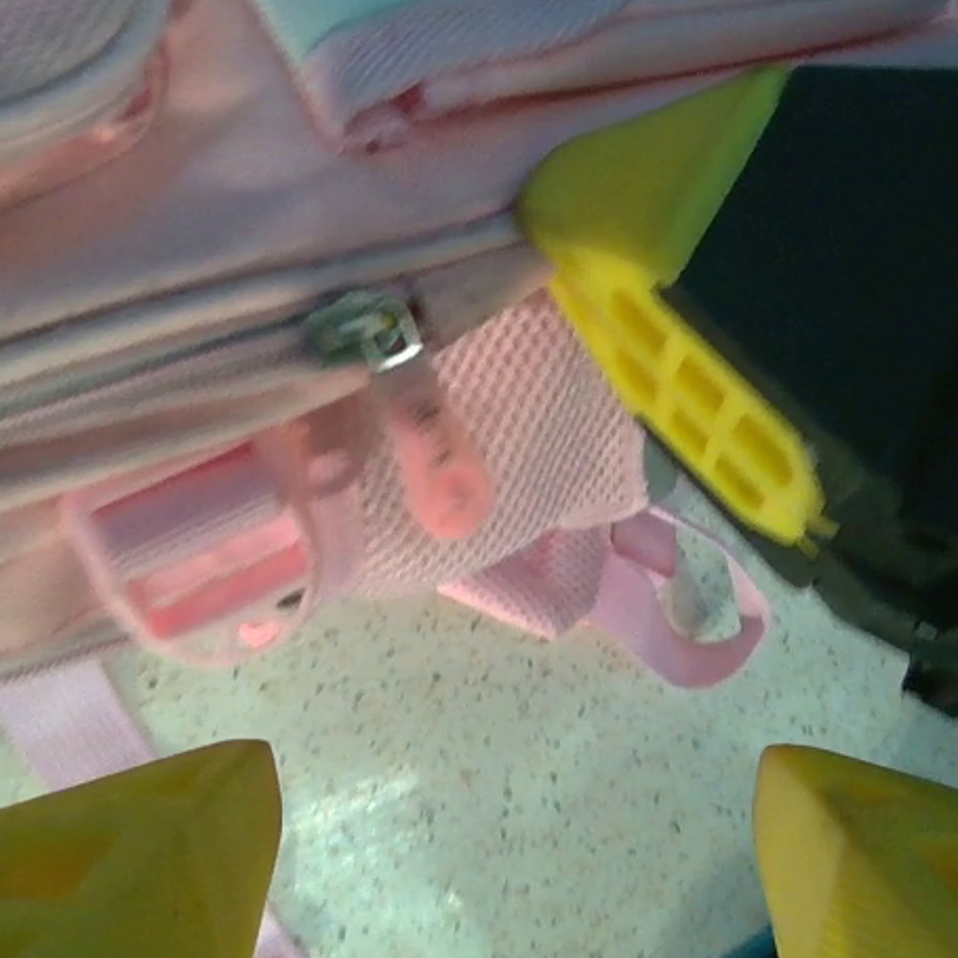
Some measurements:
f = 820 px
For someone standing behind the camera and looking the same way, is the pink buckle to their left or right? Answer: left
Always grabbing the leftmost remaining item in view, which of the pink buckle or the metal slider gets picked second? Answer: the metal slider
If pixels are streamed from the bottom row upward, does the metal slider arrive before the pink buckle? Answer: no
When a scanner sweeps this picture from top to bottom, does it reach the pink buckle earlier than the metal slider? Answer: no
